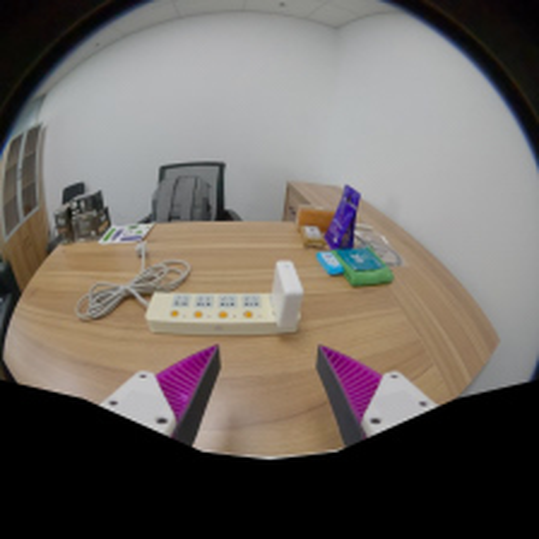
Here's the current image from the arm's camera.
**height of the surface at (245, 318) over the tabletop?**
3.2 centimetres.

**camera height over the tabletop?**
29.1 centimetres.

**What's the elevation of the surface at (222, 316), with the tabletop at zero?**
3.2 centimetres.

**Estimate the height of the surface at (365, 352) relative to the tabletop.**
0.0 centimetres.

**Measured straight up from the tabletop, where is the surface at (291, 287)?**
11.2 centimetres.

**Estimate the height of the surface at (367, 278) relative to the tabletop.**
1.8 centimetres.

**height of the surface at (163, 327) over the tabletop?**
1.7 centimetres.

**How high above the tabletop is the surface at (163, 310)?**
3.2 centimetres.

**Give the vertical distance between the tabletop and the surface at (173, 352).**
0.0 centimetres.

